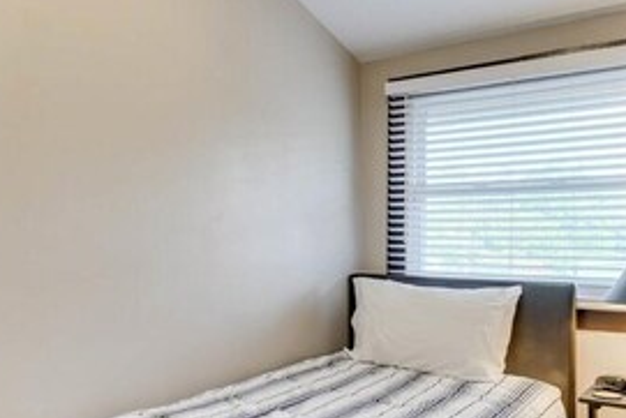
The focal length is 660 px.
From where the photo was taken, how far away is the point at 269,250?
292 cm

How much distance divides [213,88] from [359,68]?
1.31 metres

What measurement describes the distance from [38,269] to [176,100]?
34.5 inches

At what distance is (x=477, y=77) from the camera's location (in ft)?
11.1

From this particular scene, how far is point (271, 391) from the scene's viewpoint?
2.45 metres

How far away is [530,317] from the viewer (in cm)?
304

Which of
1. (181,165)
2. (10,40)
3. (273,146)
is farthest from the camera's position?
(273,146)

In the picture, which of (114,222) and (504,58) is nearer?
(114,222)

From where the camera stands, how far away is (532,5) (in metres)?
3.13

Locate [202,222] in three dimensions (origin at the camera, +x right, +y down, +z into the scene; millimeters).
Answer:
(-440, 58, 2535)

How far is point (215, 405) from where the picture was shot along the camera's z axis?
2.21 m

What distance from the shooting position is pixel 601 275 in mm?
3137

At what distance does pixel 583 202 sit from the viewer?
319 centimetres

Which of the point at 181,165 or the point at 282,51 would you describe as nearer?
the point at 181,165

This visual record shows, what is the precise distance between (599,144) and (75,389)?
8.10ft

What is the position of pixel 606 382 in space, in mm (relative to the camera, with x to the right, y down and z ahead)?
(1186, 725, 2865)

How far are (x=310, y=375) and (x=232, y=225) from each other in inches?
28.2

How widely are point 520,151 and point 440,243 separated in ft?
1.93

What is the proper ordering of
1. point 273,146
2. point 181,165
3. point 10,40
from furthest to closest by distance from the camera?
point 273,146, point 181,165, point 10,40

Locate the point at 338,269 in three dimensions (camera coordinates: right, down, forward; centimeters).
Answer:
(11, 32, 346)

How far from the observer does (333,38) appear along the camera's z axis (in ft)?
11.6

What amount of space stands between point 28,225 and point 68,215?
0.15 metres
